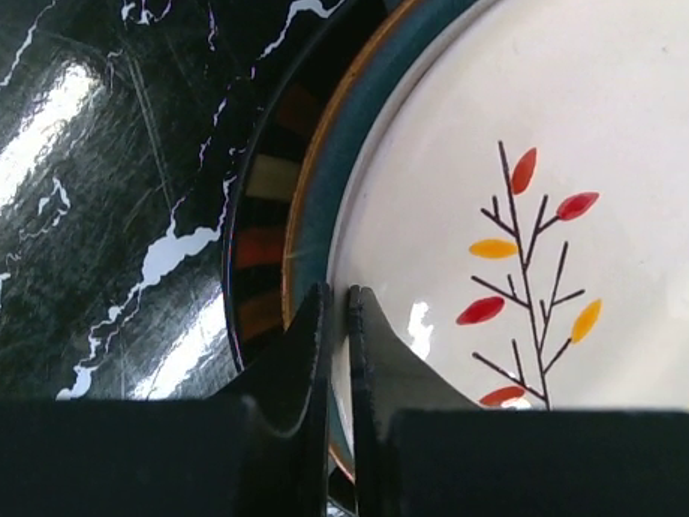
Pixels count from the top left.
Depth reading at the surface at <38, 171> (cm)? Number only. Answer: 17.3
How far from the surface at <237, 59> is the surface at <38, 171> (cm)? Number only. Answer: 6.8
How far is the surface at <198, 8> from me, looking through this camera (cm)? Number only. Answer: 17.0
